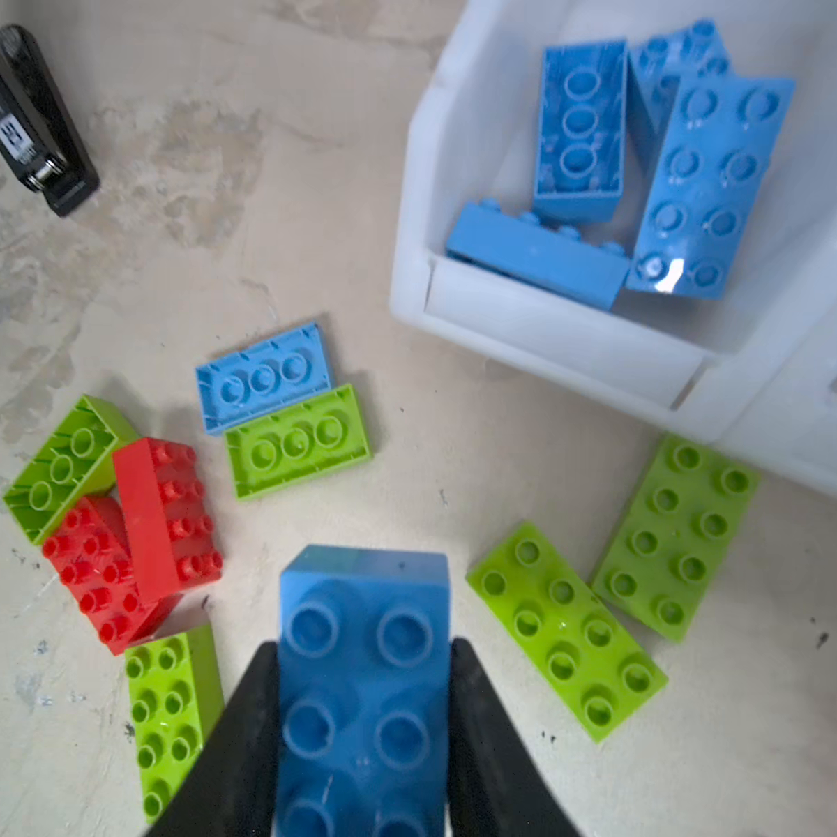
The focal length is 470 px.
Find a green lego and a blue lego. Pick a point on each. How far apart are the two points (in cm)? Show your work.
Green lego: pixel (560, 623), depth ≈ 16.3 cm
Blue lego: pixel (365, 602), depth ≈ 8.7 cm
Offset in the image plane ≈ 7.7 cm
Depth offset = 16.3 - 8.7 = 7.6 cm
Distance = √(offset in the image plane² + depth offset²) = √(7.7² + 7.6²) = 10.8 cm
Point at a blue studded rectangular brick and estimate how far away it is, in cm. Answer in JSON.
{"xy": [579, 155], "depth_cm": 18.3}
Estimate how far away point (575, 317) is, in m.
0.15
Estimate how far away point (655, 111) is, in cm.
17.9
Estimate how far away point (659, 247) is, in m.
0.17
